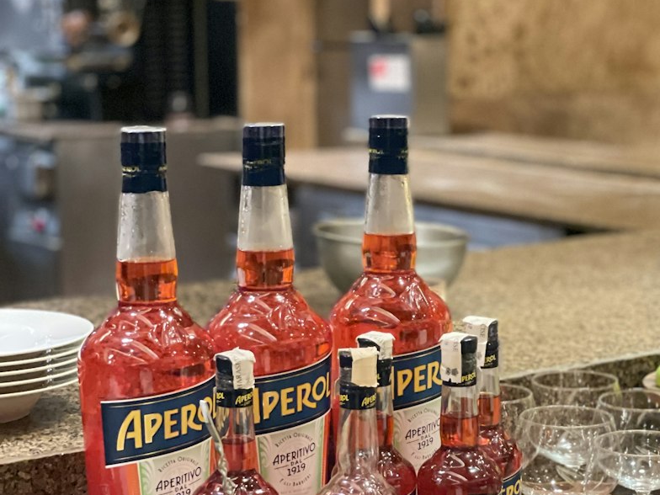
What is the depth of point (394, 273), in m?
1.170
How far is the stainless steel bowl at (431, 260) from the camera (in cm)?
197.9
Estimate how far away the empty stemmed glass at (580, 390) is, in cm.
157.7
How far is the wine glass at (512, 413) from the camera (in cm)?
132.7
